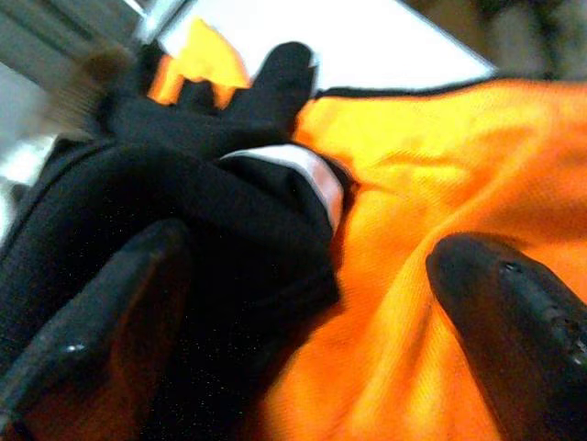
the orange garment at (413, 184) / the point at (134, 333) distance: 91 mm
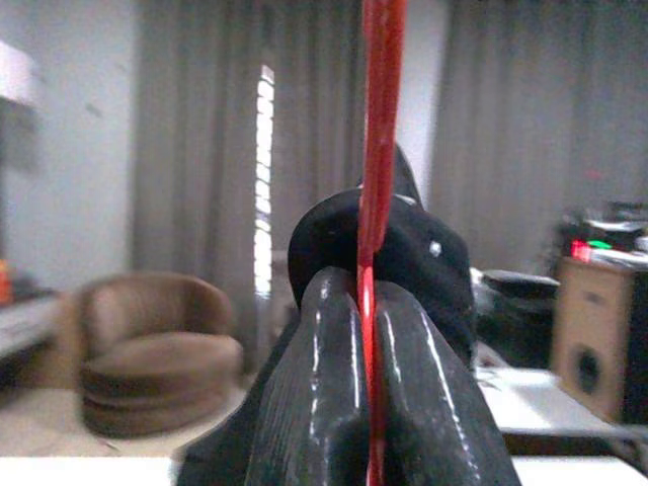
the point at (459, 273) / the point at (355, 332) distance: 62 mm
